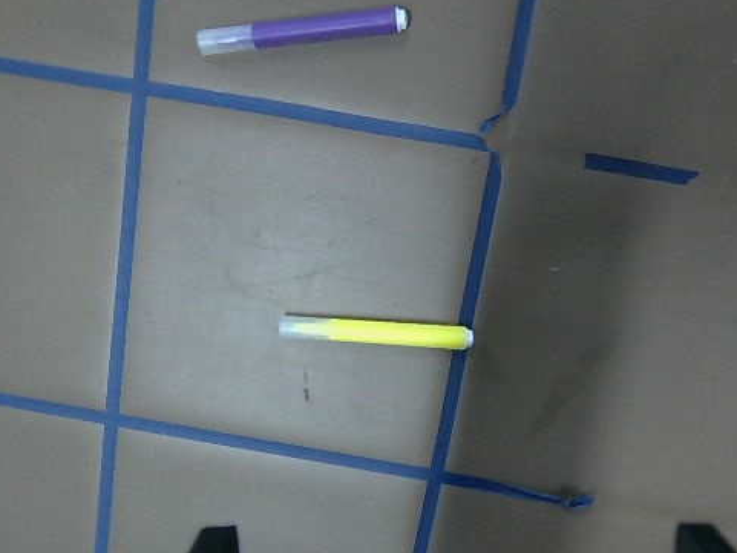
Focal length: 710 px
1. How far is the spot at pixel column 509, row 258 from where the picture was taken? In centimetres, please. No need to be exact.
47
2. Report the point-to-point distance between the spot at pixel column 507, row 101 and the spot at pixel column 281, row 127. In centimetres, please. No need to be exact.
15
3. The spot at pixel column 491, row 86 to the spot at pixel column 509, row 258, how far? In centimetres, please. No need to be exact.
11
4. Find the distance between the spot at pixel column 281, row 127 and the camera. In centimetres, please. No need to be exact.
47
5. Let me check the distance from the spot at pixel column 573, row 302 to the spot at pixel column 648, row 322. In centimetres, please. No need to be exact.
5
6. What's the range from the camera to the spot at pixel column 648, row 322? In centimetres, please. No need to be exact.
47
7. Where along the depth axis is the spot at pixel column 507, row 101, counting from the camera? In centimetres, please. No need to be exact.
45
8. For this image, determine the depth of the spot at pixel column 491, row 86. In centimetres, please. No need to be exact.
45
